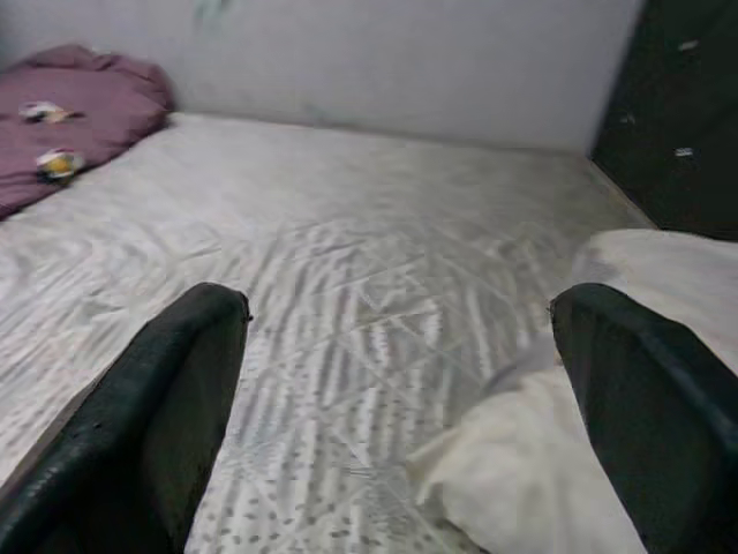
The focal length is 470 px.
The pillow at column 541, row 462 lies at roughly 14.5 in from the camera.
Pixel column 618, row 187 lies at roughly 45.5 in from the camera.
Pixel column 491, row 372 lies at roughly 23.8 in from the camera.
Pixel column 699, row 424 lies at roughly 2.5 in from the camera.
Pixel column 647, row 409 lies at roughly 2.9 in from the camera.
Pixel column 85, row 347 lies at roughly 22.6 in from the camera.
